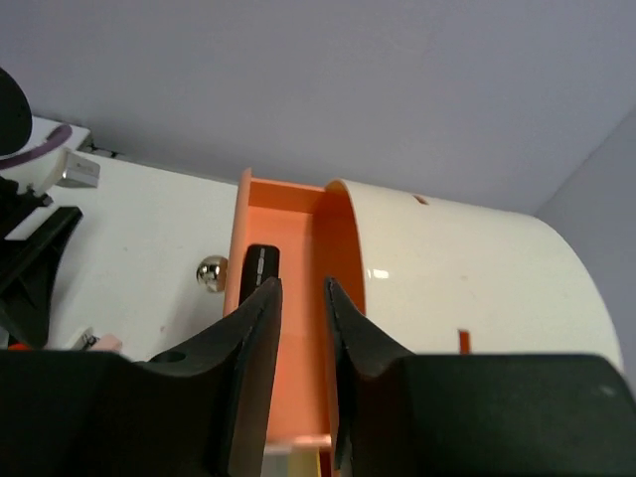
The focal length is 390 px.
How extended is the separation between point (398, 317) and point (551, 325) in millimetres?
96

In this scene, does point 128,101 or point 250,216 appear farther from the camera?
point 128,101

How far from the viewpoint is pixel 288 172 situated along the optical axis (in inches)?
24.91

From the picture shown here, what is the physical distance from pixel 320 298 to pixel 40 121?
547 mm

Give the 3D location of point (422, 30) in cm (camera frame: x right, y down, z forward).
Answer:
(12.6, -25.9, 46.6)

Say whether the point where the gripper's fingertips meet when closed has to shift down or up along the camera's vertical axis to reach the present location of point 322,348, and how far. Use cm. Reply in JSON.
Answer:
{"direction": "down", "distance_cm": 5.1}

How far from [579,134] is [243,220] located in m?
0.56

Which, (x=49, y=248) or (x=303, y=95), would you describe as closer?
(x=49, y=248)

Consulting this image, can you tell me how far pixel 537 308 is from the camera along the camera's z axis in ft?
0.74

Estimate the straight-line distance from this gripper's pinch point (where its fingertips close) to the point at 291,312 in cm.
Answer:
12.0

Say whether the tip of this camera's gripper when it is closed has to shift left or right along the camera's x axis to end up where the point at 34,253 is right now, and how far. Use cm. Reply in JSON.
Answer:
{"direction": "left", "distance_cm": 21.3}

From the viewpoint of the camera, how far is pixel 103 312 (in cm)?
41.7

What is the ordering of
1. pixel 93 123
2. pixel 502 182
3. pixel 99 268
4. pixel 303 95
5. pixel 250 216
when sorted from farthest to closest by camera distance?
pixel 502 182 → pixel 93 123 → pixel 303 95 → pixel 99 268 → pixel 250 216

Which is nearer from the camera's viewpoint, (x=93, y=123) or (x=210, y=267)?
(x=210, y=267)

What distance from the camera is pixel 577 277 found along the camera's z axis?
0.24 metres

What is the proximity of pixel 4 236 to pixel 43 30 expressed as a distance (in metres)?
0.35

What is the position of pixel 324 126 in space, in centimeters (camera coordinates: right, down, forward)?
(0.9, -17.2, 56.9)

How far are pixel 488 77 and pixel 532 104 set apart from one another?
8.1 cm

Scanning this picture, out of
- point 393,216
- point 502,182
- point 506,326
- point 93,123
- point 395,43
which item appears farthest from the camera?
point 502,182

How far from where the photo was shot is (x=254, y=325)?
0.323 ft

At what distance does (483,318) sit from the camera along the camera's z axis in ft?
0.70

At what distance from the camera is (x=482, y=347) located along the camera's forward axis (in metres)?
0.21

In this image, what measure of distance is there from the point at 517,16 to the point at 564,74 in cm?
10.7

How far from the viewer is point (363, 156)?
60.4cm

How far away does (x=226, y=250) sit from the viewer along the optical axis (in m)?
0.51

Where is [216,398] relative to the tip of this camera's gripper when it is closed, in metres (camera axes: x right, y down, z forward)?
(-0.011, 0.009, -0.085)

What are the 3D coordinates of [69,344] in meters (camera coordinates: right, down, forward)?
(-0.235, 0.094, 0.363)
